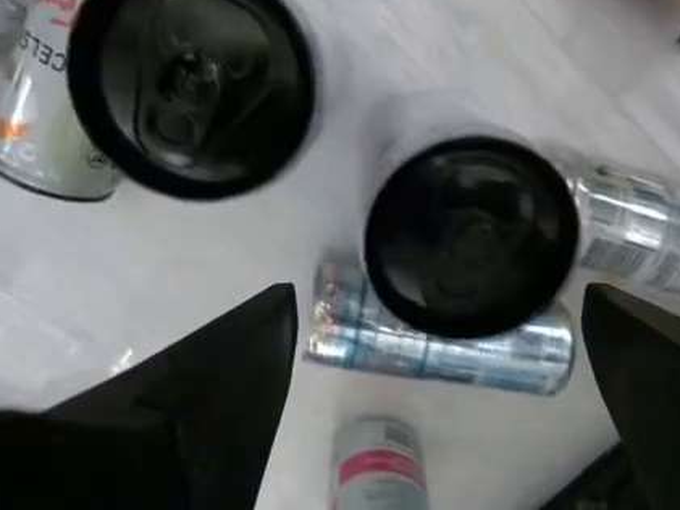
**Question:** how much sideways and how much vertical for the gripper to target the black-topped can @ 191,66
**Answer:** Shift it 0.055 m left and 0.047 m up.

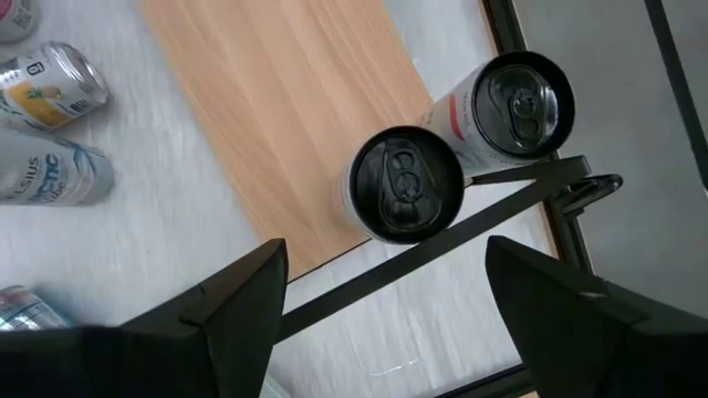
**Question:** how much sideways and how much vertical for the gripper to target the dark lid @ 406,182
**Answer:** Shift it 0.015 m right and 0.005 m up.

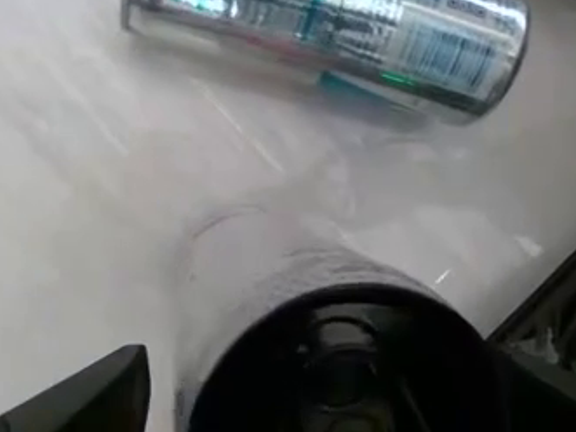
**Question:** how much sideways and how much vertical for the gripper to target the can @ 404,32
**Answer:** Shift it 0.033 m right and 0.066 m up.

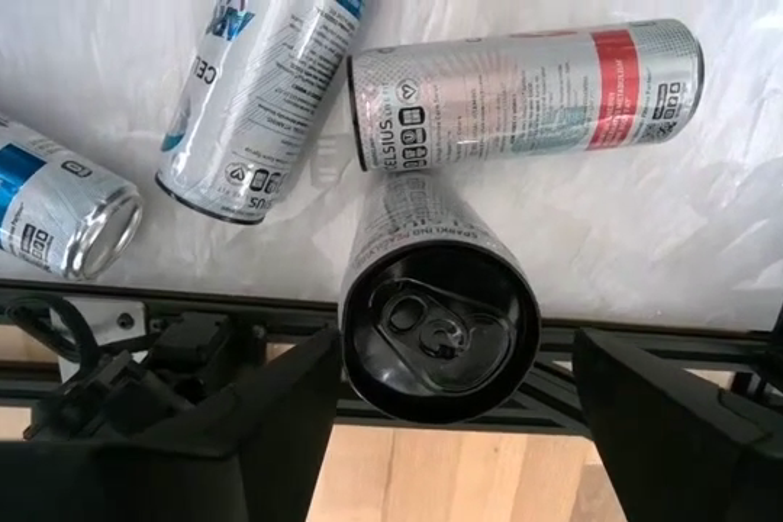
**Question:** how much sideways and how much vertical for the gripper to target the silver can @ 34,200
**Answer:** Shift it 0.175 m left and 0.013 m up.

